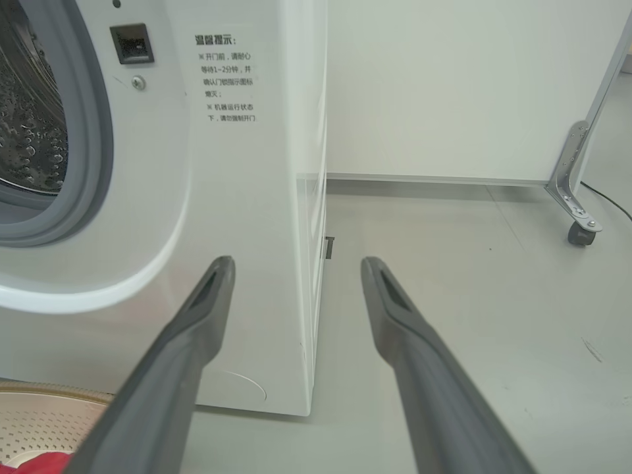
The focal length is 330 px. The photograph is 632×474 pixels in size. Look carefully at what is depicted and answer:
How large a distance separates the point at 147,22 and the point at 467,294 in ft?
2.11

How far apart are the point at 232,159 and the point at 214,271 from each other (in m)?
0.12

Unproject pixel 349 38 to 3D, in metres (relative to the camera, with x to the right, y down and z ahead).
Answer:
(0.067, -0.405, 0.662)

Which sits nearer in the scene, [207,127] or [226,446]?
[207,127]

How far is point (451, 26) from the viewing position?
63.3cm

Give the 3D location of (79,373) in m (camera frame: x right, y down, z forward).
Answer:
(-0.310, 0.181, 0.392)

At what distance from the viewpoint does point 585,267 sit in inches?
27.46

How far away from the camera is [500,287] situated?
65.3 centimetres

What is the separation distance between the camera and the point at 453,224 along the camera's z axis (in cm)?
81.1

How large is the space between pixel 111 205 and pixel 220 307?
215 millimetres

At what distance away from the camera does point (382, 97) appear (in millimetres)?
734

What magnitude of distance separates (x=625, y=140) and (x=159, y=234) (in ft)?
5.27

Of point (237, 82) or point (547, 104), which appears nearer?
point (237, 82)

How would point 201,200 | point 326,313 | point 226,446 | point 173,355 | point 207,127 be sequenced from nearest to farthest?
point 173,355
point 207,127
point 201,200
point 226,446
point 326,313

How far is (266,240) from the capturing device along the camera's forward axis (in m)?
0.23

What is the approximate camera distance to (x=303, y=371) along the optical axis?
1.135 feet

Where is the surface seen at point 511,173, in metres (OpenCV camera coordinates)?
(0.475, -0.155, 0.828)

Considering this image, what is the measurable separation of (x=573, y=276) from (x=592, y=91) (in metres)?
0.38

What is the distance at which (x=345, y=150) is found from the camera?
0.83 m

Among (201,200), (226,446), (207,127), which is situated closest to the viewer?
(207,127)

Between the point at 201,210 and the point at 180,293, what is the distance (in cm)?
9.7

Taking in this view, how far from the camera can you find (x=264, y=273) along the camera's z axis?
0.25m

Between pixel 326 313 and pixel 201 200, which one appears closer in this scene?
pixel 201 200
